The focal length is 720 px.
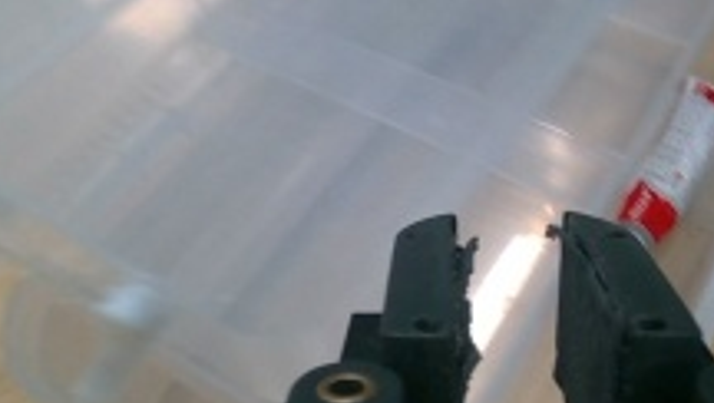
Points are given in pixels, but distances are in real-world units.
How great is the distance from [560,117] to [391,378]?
32.4 centimetres

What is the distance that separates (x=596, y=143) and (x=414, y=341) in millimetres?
310

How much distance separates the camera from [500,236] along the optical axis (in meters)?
0.333

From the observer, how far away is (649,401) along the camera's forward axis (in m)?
0.074

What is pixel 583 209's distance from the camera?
0.337 m

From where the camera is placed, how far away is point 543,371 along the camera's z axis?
0.963ft

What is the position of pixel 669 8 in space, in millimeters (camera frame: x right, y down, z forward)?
(185, -114, 411)

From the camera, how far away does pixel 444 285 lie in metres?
0.087

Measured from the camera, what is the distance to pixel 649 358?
0.239ft

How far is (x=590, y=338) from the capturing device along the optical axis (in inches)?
3.36

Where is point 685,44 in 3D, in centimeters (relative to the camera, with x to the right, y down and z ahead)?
(18.8, -9.0, 39.4)

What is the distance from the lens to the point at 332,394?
0.071 m

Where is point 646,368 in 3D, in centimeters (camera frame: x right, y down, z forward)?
(3.1, 1.8, 7.3)

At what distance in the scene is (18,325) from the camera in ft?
1.065
